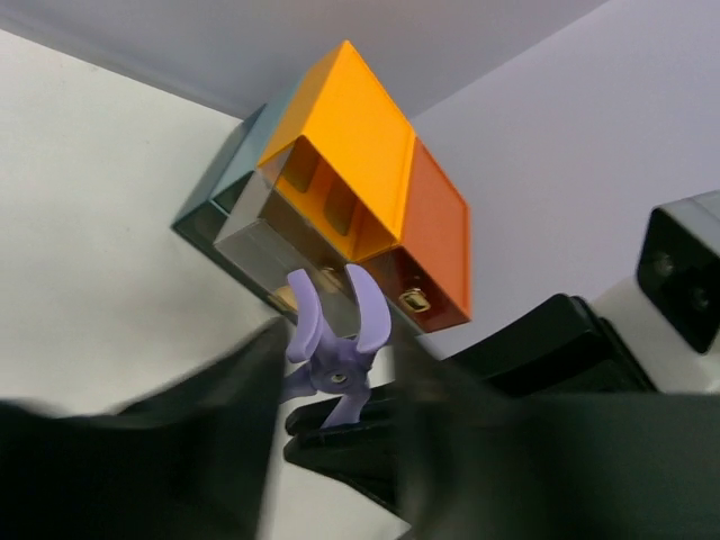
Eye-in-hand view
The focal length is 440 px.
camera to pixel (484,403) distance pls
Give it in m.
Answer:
I'd say 0.077m.
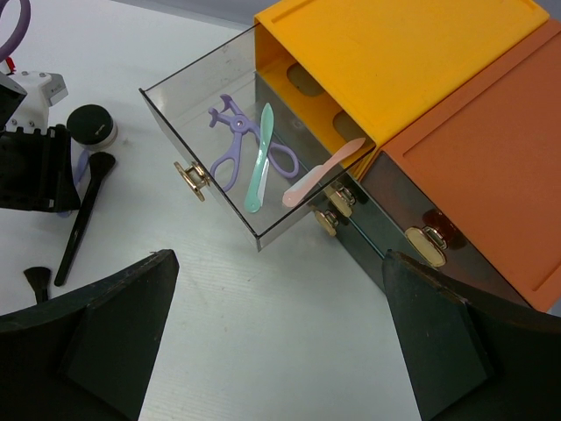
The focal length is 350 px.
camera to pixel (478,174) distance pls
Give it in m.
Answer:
I'd say 0.267m.
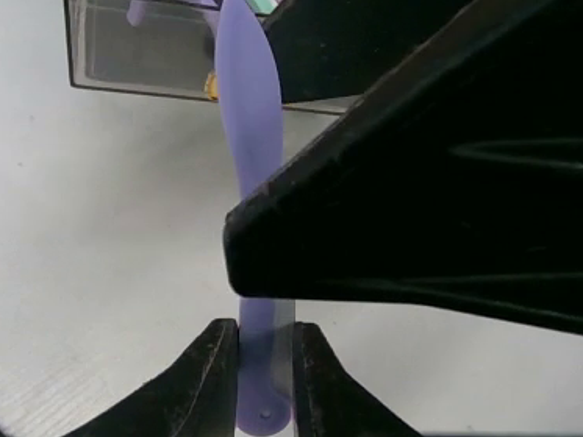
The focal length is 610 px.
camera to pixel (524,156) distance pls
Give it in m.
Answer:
I'd say 0.072m.
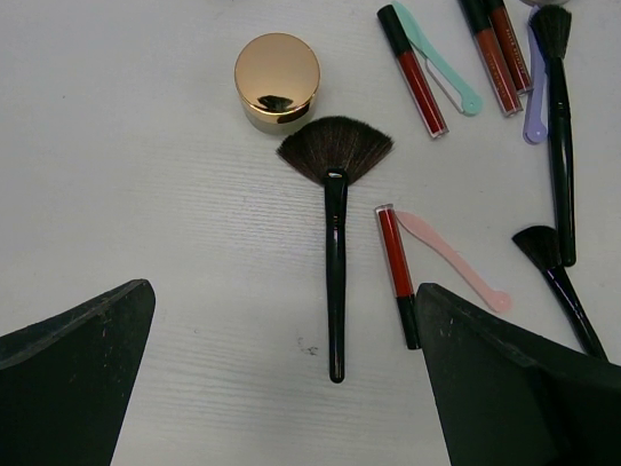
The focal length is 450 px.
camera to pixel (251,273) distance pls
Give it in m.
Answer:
I'd say 0.319m.
